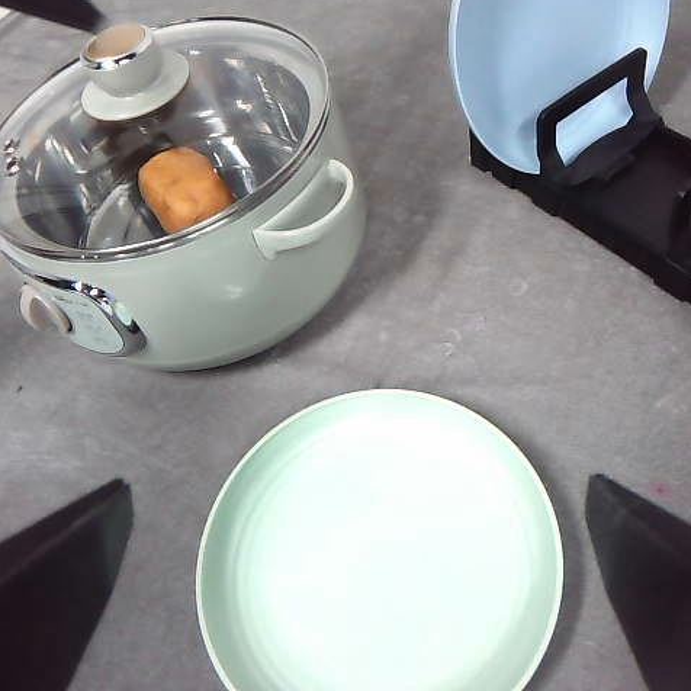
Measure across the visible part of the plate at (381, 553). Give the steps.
Physical span: about 19.8 cm
Edges: (202, 540), (559, 540)
Apparent span = 559 - 202 = 357 px
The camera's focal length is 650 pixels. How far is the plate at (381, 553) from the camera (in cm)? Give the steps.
Depth = focal length * physical span / apparent span = 650 * 19.8 / 357 = 36.1 cm
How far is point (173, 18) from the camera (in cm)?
80.7
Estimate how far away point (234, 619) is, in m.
0.36
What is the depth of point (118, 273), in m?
0.38
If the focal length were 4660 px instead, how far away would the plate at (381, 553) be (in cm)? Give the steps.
Depth = focal length * physical span / apparent span = 4660 * 19.8 / 357 = 258.5 cm
